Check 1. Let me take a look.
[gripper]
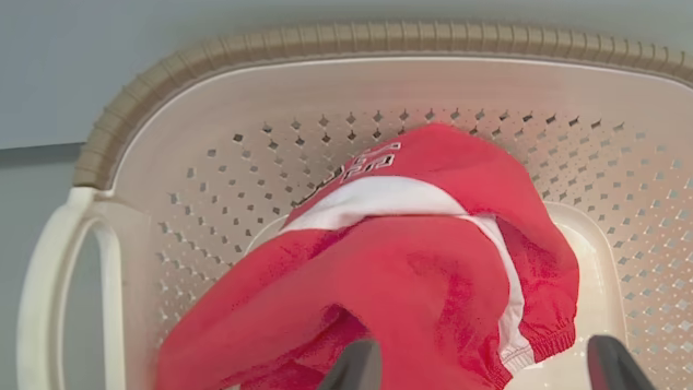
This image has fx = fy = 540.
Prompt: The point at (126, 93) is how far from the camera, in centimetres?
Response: Approx. 19.3 centimeters.

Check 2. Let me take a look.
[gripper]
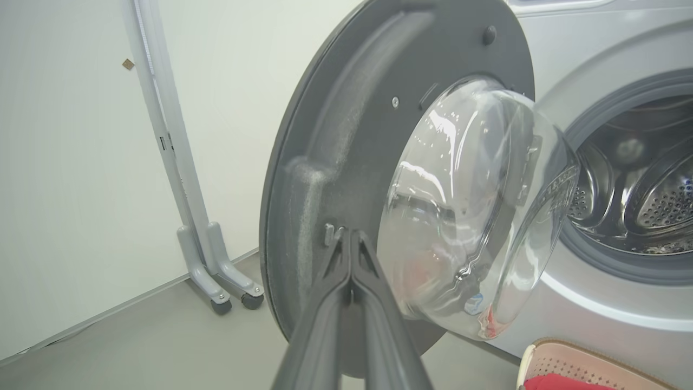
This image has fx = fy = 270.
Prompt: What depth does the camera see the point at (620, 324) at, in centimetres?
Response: Approx. 41.5 centimeters.

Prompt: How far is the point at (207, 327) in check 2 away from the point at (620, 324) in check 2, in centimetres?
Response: Approx. 85.4 centimeters.

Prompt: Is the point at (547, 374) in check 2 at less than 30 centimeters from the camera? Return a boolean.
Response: False

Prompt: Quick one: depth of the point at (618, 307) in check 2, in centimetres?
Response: Approx. 41.5 centimeters.

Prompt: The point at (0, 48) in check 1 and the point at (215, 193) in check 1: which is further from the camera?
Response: The point at (215, 193) in check 1.

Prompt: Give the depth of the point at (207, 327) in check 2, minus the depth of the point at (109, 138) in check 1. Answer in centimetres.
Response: 46.4 centimeters.

